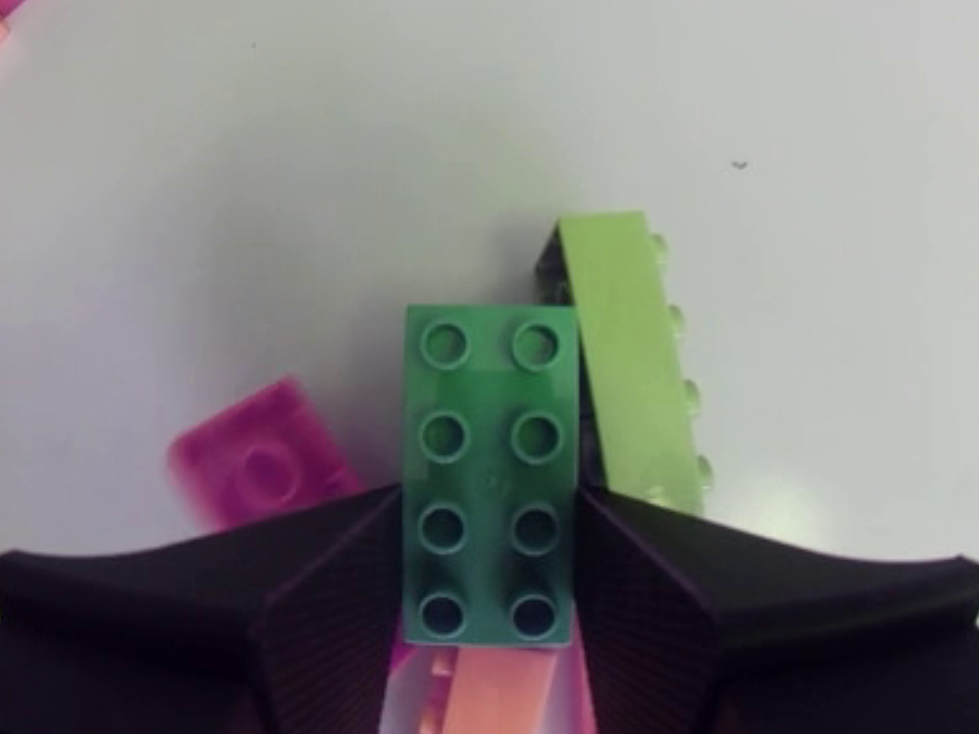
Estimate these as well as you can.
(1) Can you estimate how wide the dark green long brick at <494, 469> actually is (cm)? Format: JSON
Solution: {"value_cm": 3.2}
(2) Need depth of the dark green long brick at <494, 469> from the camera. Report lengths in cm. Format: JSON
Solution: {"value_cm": 10.1}
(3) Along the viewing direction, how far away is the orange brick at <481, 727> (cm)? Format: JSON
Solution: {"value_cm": 9.8}
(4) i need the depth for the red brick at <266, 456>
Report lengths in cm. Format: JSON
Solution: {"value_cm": 11.8}
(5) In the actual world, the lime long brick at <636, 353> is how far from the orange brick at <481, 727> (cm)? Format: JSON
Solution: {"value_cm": 8.1}
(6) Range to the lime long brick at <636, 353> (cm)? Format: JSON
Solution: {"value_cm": 10.7}
